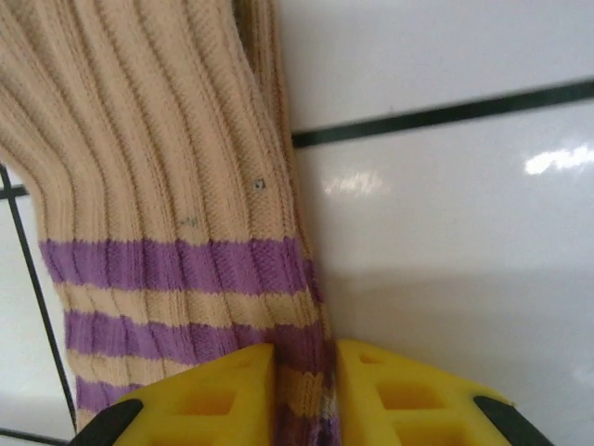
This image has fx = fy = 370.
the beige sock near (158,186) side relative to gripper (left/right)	Left.
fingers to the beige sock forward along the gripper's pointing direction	14 mm.
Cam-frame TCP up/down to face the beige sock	Up.
